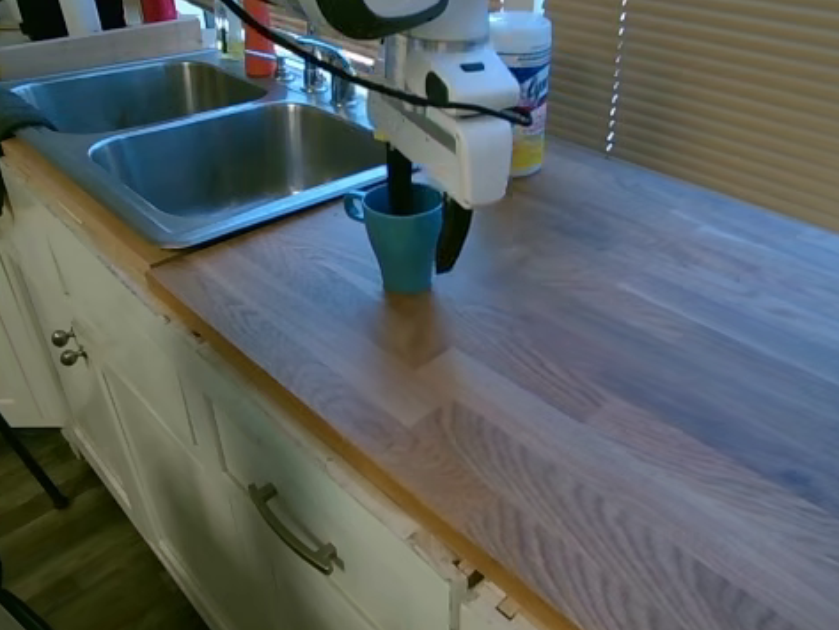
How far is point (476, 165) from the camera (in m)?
0.546
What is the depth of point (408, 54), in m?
0.550
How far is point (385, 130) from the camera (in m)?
0.669
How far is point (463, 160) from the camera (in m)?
0.547
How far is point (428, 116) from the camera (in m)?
0.595
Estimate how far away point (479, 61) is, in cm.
55.2
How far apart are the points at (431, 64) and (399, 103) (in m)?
0.102
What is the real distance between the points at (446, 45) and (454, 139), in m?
0.072
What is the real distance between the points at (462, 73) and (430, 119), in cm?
6.8
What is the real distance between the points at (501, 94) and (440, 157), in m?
0.080
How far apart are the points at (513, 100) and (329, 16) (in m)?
0.156
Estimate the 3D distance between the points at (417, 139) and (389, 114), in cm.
5.6
